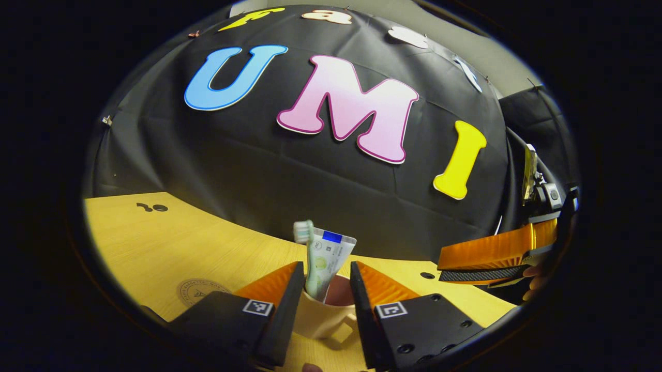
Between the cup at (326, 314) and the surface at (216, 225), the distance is 0.44m.
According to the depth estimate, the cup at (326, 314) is 0.12m from the camera.
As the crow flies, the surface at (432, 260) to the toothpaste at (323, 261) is 0.65m.
